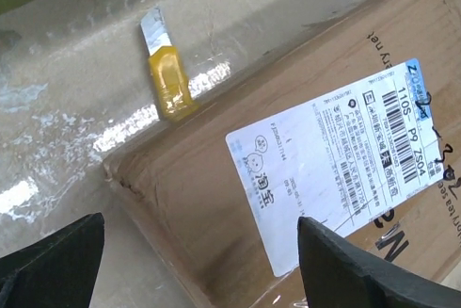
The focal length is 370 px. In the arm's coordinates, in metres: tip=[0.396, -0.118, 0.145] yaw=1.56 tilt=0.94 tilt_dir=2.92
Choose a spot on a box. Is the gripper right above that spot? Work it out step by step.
Box: at (177, 183)
Where the gripper would land: (189, 220)
Gap right in the image: about -0.006 m
Gap up in the image: about 0.017 m
Image right, in the arm's axes = (cos(yaw), sin(yaw)) = (cos(1.56), sin(1.56)) = (0.011, 1.000)
Image up, in the arm's axes = (-sin(yaw), cos(yaw)) = (-1.000, 0.011)
Move = gap right * image right + gap up * image up = -0.006 * (0.011, 1.000) + 0.017 * (-1.000, 0.011) = (-0.017, -0.006) m
Goal = tip + move = (0.396, -0.118) + (-0.017, -0.006) = (0.379, -0.124) m
Distance to move = sqrt((-0.017)^2 + (-0.006)^2) = 0.018 m
Lined up (within 0.02 m)? 0.018 < 0.02, so yes
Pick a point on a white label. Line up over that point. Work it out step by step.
White label: at (343, 155)
Where the gripper would land: (189, 220)
Gap right in the image: about 0.085 m
Gap up in the image: about 0.032 m
Image right, in the arm's axes = (cos(yaw), sin(yaw)) = (cos(1.56), sin(1.56)) = (0.011, 1.000)
Image up, in the arm's axes = (-sin(yaw), cos(yaw)) = (-1.000, 0.011)
Move = gap right * image right + gap up * image up = 0.085 * (0.011, 1.000) + 0.032 * (-1.000, 0.011) = (-0.031, 0.085) m
Goal = tip + move = (0.396, -0.118) + (-0.031, 0.085) = (0.365, -0.033) m
Distance to move = sqrt((-0.031)^2 + 0.085^2) = 0.090 m
Lined up before the move (within 0.02 m)? 0.090 >= 0.02, so no
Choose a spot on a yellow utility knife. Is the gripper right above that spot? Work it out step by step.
Yellow utility knife: at (177, 104)
Where the gripper would land: (189, 220)
Gap right in the image: about 0.013 m (measured in the arm's xy plane; from this camera angle, the point appears left of the landing spot)
Gap up in the image: about 0.076 m
Image right, in the arm's axes = (cos(yaw), sin(yaw)) = (cos(1.56), sin(1.56)) = (0.011, 1.000)
Image up, in the arm's axes = (-sin(yaw), cos(yaw)) = (-1.000, 0.011)
Move = gap right * image right + gap up * image up = 0.013 * (0.011, 1.000) + 0.076 * (-1.000, 0.011) = (-0.076, 0.014) m
Goal = tip + move = (0.396, -0.118) + (-0.076, 0.014) = (0.320, -0.104) m
Distance to move = sqrt((-0.076)^2 + 0.014^2) = 0.077 m
Lined up (within 0.02 m)? 0.077 >= 0.02, so no
